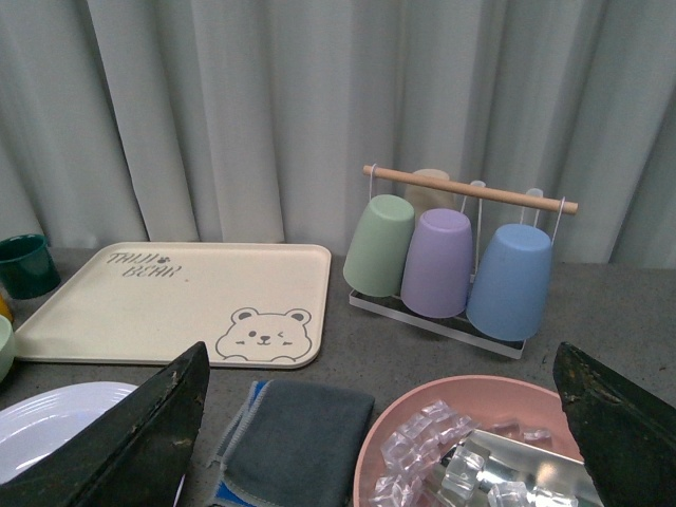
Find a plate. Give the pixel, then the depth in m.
(53, 424), 0.392 metres
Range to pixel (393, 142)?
0.622 metres.
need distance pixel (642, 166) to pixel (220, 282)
0.631 metres.
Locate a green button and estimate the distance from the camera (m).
Not in the image.
